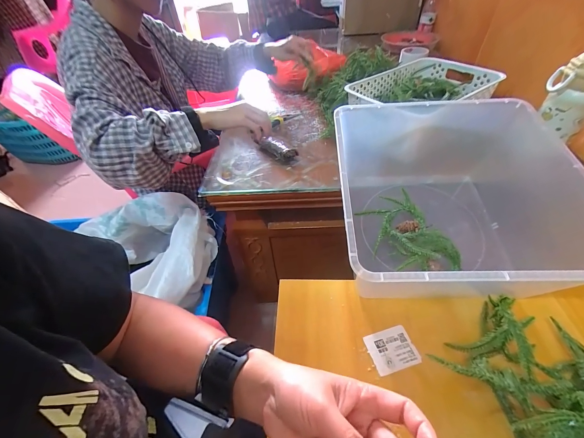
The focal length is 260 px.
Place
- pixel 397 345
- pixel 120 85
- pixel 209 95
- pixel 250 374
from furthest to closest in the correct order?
1. pixel 209 95
2. pixel 120 85
3. pixel 397 345
4. pixel 250 374

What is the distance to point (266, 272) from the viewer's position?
2.641 ft

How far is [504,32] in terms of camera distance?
0.824 meters

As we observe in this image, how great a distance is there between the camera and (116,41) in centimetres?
59.3

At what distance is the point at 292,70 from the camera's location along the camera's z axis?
824 mm

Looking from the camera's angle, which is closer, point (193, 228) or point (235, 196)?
point (235, 196)

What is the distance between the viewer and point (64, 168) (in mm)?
1666

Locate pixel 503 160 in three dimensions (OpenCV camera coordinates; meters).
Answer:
(0.378, -0.105, 0.471)

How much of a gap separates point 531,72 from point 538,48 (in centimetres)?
7.0

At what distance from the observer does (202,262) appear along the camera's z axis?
2.061ft

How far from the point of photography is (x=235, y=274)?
1.090 metres

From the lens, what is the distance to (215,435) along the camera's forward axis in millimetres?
202

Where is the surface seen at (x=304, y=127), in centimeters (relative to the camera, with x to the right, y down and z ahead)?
(3.3, -24.5, 70.9)

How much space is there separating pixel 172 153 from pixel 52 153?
1.759m

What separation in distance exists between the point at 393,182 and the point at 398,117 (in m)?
0.123

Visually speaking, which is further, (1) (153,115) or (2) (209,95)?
(2) (209,95)

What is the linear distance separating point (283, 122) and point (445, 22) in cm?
100.2

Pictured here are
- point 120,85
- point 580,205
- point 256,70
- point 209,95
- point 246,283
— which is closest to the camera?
point 580,205

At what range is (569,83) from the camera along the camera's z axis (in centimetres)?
46.2

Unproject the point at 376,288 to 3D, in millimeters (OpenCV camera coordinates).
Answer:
(134, 109, 415)

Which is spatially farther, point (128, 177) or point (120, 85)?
point (120, 85)

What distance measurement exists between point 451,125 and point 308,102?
47.9 centimetres

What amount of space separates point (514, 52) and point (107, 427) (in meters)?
1.278
